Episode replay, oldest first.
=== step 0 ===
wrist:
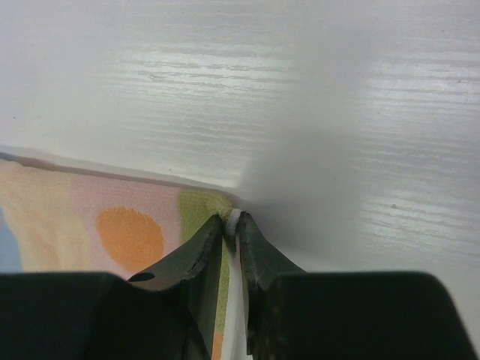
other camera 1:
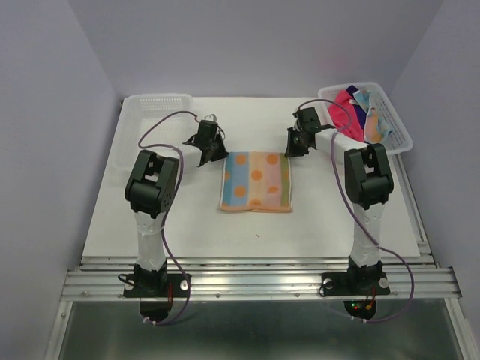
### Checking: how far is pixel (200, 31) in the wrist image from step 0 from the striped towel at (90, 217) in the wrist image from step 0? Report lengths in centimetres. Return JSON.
{"estimate_cm": 12.3}

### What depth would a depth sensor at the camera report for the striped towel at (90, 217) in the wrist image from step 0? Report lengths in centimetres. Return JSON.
{"estimate_cm": 17.5}

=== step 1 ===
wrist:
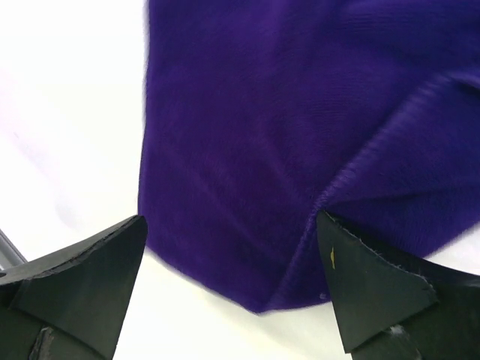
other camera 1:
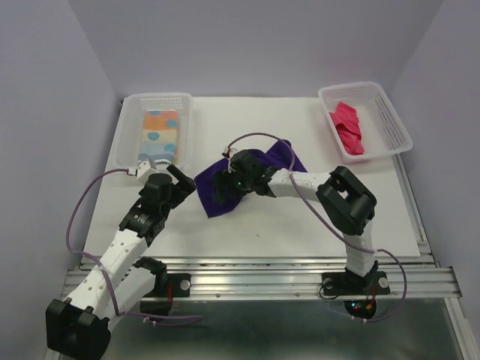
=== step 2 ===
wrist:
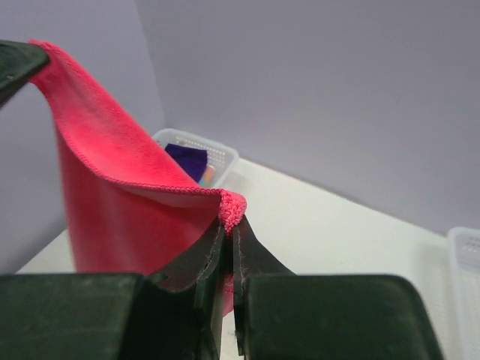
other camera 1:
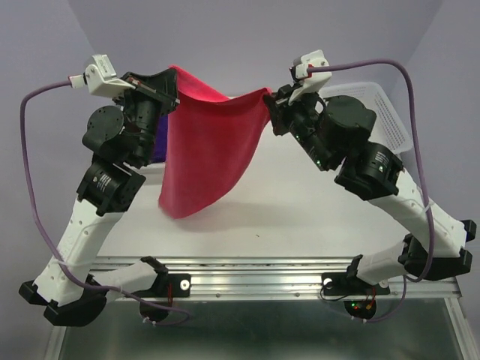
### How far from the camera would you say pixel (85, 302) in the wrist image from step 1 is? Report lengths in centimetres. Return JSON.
{"estimate_cm": 9.1}

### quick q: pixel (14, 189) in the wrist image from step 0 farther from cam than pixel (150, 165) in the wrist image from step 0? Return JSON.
{"estimate": true}

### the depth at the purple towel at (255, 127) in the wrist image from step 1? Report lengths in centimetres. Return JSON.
{"estimate_cm": 14.8}

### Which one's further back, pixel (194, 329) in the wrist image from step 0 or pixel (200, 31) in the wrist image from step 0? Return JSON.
{"estimate": "pixel (200, 31) in the wrist image from step 0"}

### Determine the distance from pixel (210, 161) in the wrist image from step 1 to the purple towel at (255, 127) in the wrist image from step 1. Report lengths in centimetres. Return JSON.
{"estimate_cm": 3.3}

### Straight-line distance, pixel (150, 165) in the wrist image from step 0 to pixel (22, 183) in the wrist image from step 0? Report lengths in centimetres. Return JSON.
{"estimate_cm": 9.0}

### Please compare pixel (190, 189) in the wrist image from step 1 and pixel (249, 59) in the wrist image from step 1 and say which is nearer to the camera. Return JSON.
{"estimate": "pixel (249, 59) in the wrist image from step 1"}

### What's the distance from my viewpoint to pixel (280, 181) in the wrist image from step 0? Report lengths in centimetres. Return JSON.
{"estimate_cm": 13.8}

